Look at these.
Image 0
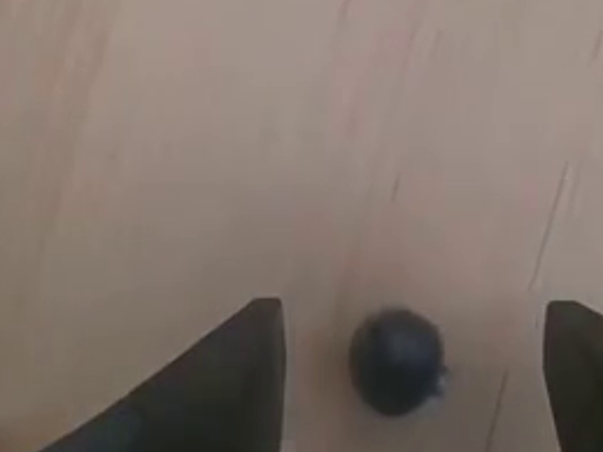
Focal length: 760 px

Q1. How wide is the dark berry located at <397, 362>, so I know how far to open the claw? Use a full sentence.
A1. The breadth of the dark berry located at <397, 362> is about 14 mm.

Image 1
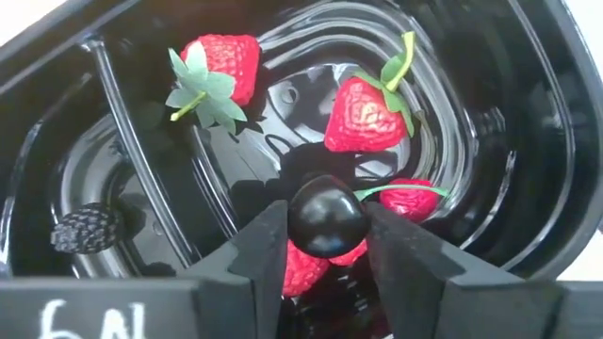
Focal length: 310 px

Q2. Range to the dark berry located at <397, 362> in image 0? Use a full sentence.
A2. The camera is separated from the dark berry located at <397, 362> in image 0 by 111 mm.

